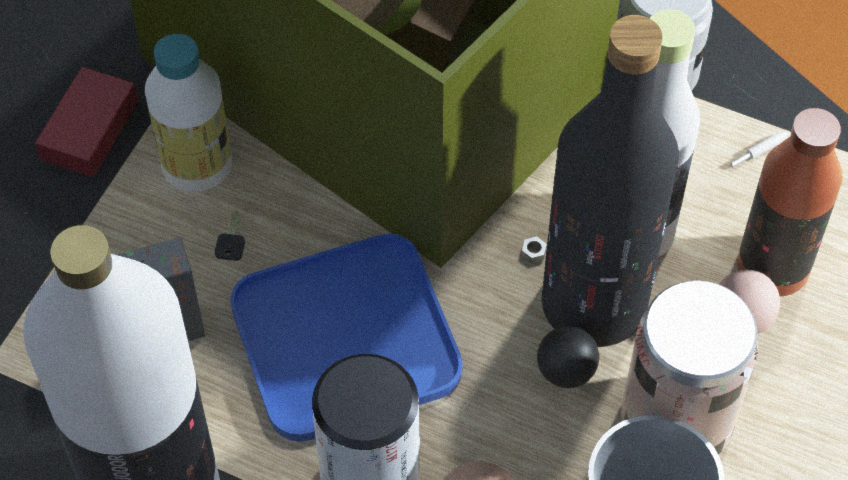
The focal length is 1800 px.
Depth reading at pixel column 222, row 233?
About 131 centimeters.

Please tell me the depth of the box at column 87, row 121 as seen from the camera.
Around 134 centimeters.

Distance, the key at column 230, row 242 to the bottle at column 117, row 366?
Roughly 34 centimeters in a straight line.

Depth to the key at column 230, row 242, please.
It's about 131 centimeters away.

